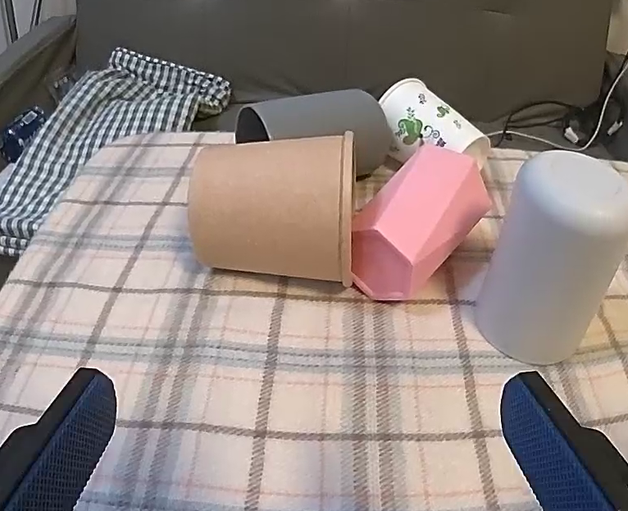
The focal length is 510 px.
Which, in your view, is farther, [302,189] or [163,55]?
[163,55]

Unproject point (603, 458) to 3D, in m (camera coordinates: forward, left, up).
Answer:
(0.073, -0.051, -0.036)

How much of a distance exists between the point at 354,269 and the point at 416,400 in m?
0.086

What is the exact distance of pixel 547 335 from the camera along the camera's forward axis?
9.76 inches

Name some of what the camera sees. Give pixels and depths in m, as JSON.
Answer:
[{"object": "pink cup", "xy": [421, 221], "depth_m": 0.276}, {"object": "brown cup", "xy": [271, 207], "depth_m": 0.259}, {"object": "grey sofa", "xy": [343, 18], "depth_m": 0.910}, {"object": "checked cloth", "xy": [97, 125], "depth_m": 0.778}, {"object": "plaid tablecloth", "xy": [325, 411], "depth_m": 0.235}, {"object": "white cup", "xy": [559, 255], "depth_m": 0.219}]

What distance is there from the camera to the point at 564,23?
879 millimetres

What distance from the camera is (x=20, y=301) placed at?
0.276 meters

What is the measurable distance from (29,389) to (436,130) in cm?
32.5

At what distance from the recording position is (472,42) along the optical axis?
916 mm

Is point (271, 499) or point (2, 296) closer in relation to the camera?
point (271, 499)

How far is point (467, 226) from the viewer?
302 mm

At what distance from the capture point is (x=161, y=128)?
2.563 feet

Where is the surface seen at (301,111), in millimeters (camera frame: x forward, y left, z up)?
(343, 9, 100)

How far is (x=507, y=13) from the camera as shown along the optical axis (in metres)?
0.881

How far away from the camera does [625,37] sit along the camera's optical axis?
978 mm

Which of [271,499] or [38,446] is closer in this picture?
[38,446]

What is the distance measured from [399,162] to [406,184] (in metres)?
0.130

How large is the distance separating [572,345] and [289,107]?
242 mm
